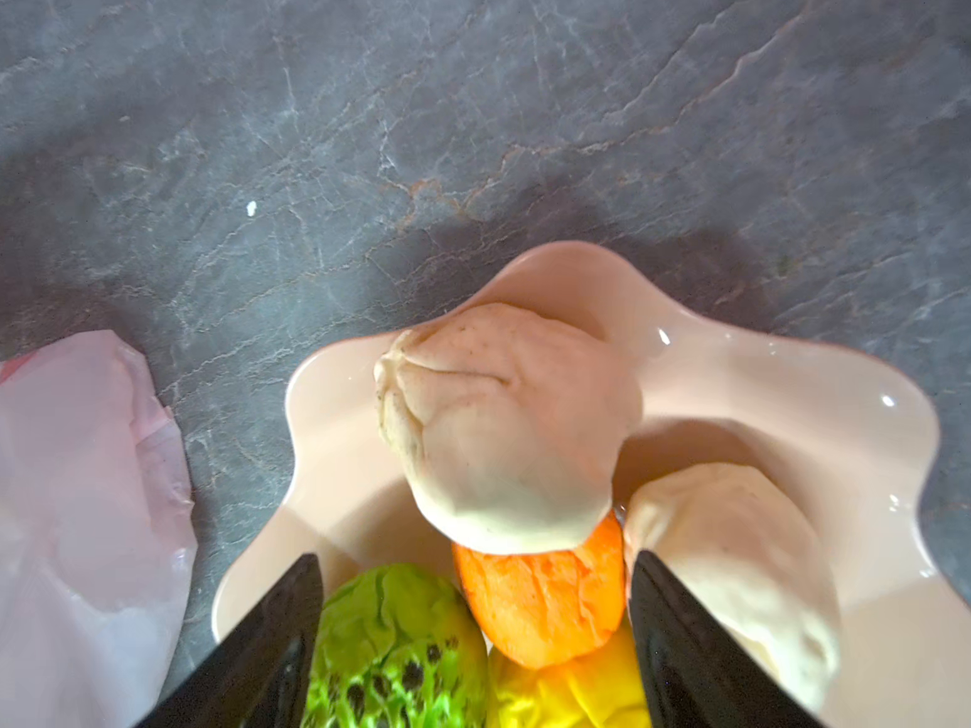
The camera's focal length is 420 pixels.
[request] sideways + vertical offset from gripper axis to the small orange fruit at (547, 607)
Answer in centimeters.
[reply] 2.7 cm right; 4.8 cm down.
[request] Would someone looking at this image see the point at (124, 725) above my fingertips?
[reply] No.
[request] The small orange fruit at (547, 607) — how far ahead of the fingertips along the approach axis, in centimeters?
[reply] 2.6 cm.
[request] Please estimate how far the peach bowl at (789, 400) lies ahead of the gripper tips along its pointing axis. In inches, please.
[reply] 1.9 in.
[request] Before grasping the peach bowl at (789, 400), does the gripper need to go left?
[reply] No.
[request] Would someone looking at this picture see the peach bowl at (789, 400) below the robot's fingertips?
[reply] No.
